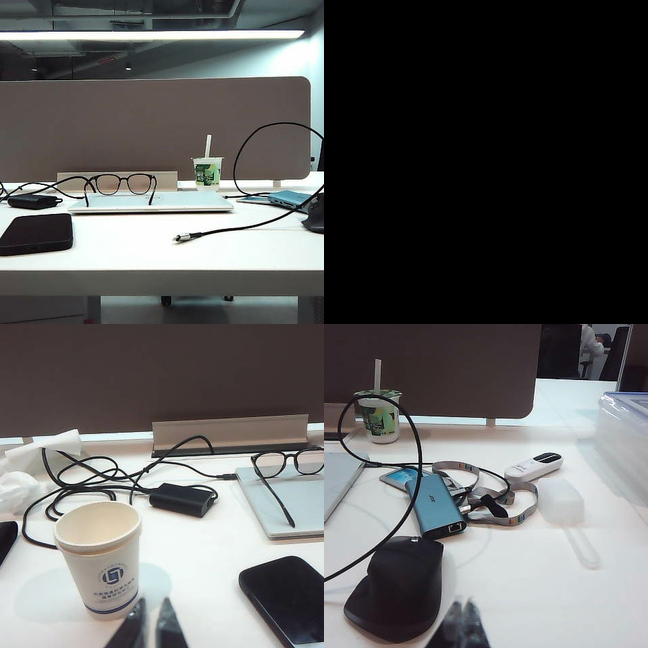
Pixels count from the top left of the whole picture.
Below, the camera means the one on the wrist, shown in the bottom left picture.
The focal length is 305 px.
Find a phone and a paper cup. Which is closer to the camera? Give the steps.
Phone: at (311, 603), depth ≈ 28.7 cm
Paper cup: at (102, 557), depth ≈ 24.7 cm
Compare the depths: 24.7 < 28.7
Closer to the camera: paper cup
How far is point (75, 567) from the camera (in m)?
0.256
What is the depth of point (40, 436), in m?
0.771
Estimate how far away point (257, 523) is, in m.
0.427
